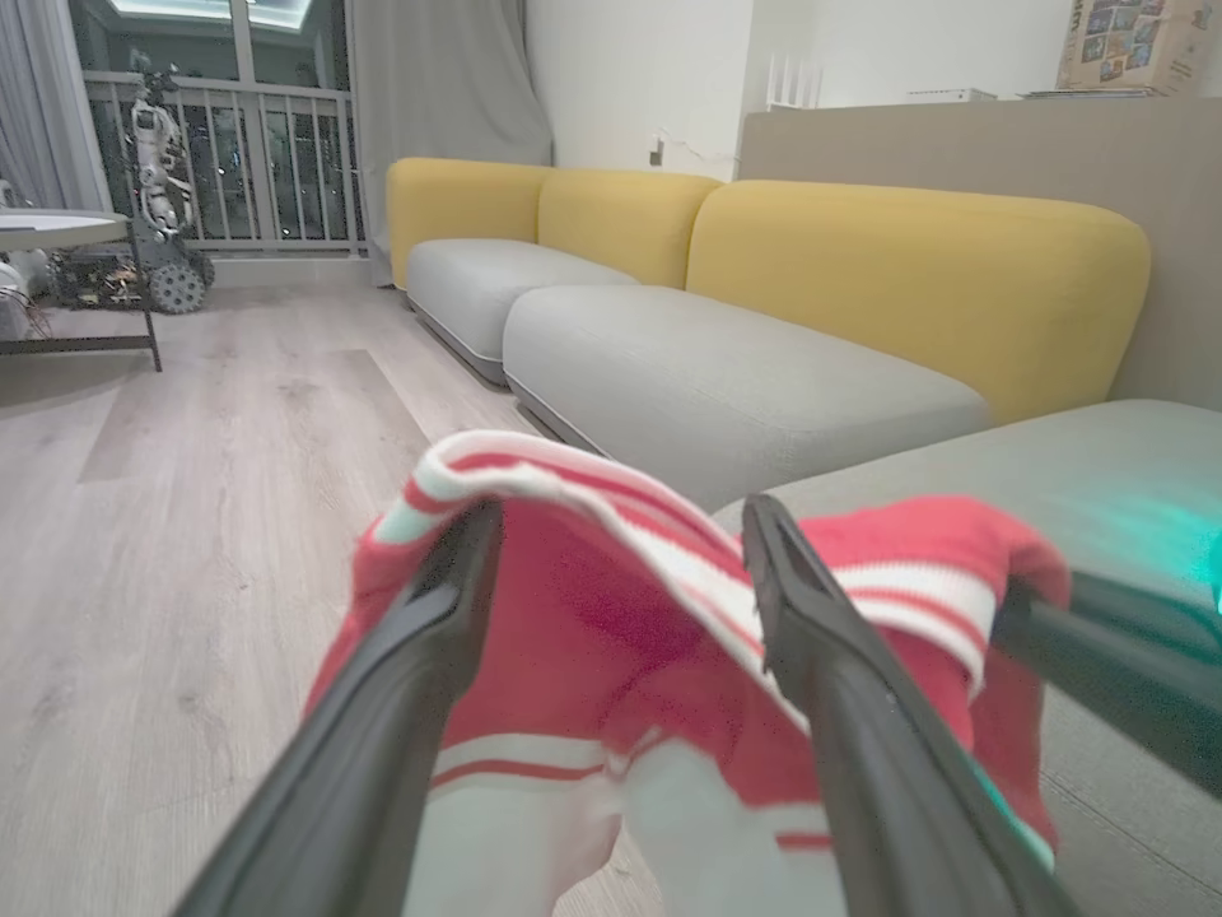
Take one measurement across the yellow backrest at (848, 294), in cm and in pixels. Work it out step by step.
True size ≈ 119.7 cm
Edges: (688, 280), (1134, 321)
Apparent size = √((1134 - 688)² + (321 - 280)²) = 448 px
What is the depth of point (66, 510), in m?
1.191
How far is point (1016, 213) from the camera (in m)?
1.173
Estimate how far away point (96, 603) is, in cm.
95.7
